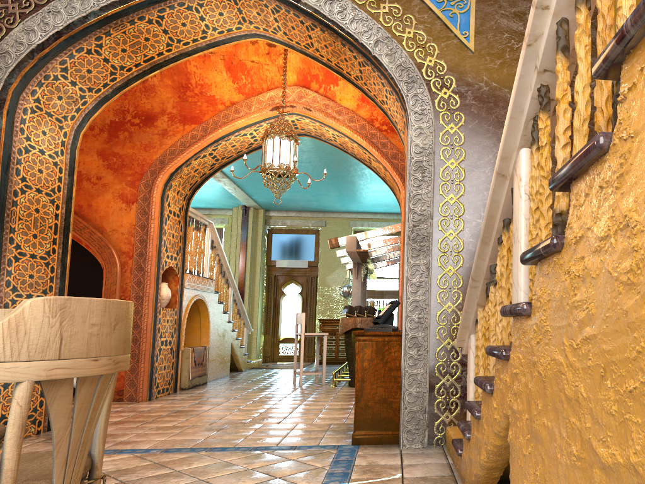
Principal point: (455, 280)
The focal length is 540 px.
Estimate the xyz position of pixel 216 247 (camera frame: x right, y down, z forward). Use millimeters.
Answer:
(-4747, -653, 10789)

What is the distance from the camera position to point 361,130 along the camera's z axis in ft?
27.2

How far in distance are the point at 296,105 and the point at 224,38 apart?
2.14m

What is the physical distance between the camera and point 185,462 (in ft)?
14.0

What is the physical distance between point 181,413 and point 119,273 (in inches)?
99.6

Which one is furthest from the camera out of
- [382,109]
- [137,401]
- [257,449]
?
[137,401]

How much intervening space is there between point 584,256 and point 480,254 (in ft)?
5.81

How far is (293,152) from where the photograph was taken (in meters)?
7.20

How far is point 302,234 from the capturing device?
52.2 ft

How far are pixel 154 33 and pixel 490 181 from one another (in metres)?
3.78

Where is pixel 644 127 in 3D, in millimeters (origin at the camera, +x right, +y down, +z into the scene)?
(398, -320, 1123)

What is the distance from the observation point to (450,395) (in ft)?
16.3

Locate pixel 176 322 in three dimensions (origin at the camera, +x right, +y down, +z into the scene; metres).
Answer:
(-4.44, 0.68, 8.66)

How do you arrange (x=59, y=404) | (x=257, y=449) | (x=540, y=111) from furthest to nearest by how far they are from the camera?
(x=257, y=449)
(x=540, y=111)
(x=59, y=404)

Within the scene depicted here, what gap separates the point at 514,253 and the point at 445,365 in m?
2.64

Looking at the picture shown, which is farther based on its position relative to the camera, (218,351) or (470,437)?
(218,351)

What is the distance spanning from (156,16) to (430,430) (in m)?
4.84

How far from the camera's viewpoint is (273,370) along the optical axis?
12904 millimetres

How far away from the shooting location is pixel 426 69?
17.1 ft

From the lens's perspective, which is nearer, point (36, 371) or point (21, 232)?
point (36, 371)

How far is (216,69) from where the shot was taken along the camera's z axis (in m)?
7.88

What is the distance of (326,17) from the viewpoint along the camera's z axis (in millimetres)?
5137

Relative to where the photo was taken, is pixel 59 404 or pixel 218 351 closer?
pixel 59 404
